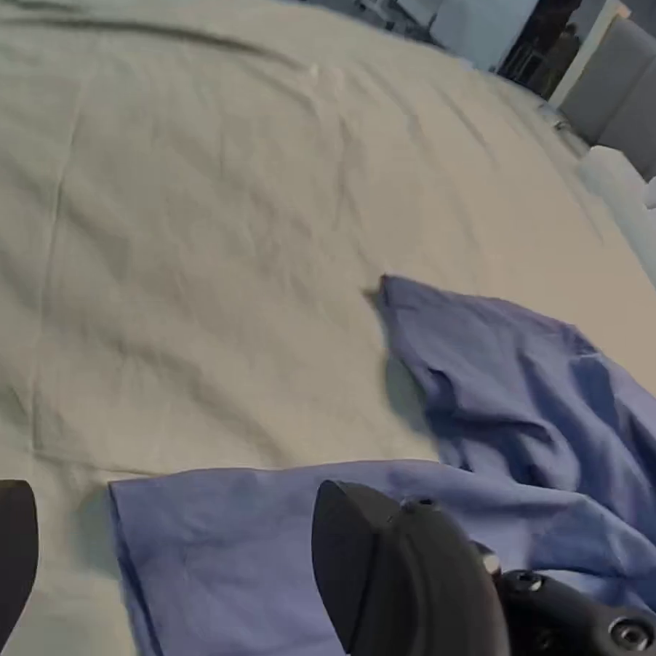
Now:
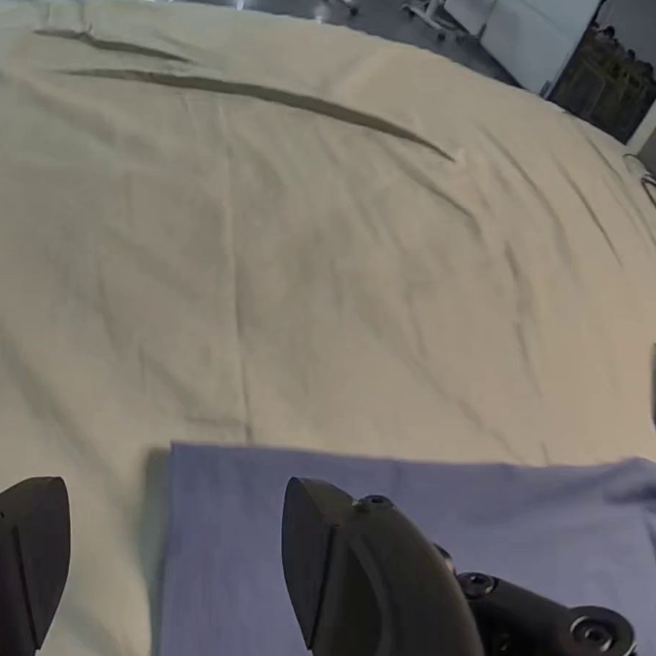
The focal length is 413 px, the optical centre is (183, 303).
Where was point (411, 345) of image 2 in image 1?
[215, 154]
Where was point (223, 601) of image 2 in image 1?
[22, 279]
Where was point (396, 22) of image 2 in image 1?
[345, 13]
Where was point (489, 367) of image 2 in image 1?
[295, 177]
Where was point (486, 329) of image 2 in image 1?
[299, 157]
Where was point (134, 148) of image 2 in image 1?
[31, 57]
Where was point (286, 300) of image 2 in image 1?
[114, 126]
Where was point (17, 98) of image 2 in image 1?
out of view
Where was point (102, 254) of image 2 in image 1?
out of view
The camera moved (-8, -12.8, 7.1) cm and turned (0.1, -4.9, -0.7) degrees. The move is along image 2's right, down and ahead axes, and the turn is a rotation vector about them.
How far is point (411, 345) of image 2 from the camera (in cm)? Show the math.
Same point in image 1: (215, 154)
Lens distortion: too large to triangulate
Depth by eye ≈ 20.9 cm
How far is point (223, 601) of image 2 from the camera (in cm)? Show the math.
Same point in image 1: (22, 279)
Lens distortion: too large to triangulate
Depth by eye ≈ 13.4 cm
